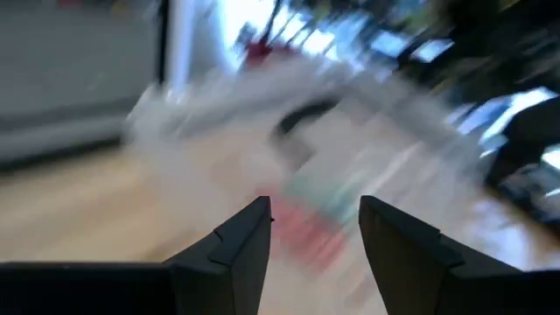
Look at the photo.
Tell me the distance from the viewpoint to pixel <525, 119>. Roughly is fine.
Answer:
The estimated depth of pixel <525, 119> from the camera is 52 cm.
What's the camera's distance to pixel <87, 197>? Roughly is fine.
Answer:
The range from the camera to pixel <87, 197> is 30 cm.
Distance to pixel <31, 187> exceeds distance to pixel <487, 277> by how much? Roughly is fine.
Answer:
Taking pixel <487, 277> as the reference, pixel <31, 187> is farther away by 24 cm.
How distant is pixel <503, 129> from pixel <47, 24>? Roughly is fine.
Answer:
From pixel <47, 24> to pixel <503, 129> it is 286 cm.
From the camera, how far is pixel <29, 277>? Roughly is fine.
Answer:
Along the camera's viewing axis, pixel <29, 277> is 4 cm out.
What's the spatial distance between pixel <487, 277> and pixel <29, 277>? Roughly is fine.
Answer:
The direct distance between pixel <487, 277> and pixel <29, 277> works out to 7 cm.
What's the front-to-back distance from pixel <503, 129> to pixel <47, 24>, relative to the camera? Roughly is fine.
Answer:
Along the optical axis, pixel <47, 24> lies beyond pixel <503, 129> by 155 cm.
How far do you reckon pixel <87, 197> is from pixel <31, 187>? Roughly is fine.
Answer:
The 3D distance between pixel <87, 197> and pixel <31, 187> comes to 5 cm.
